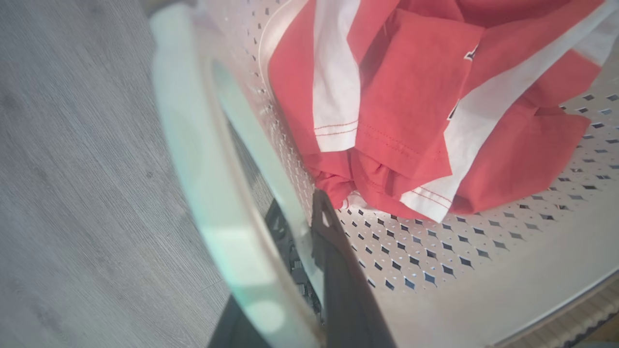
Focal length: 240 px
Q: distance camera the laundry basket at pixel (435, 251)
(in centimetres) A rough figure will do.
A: About 17cm from the camera.
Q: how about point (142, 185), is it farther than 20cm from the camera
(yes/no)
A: Yes
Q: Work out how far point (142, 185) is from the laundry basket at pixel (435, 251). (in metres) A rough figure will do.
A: They're about 0.43m apart.
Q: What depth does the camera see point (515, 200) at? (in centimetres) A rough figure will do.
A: Approximately 18cm.
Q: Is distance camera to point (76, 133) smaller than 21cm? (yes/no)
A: No
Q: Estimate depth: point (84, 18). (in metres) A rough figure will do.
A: Its depth is about 0.33m.
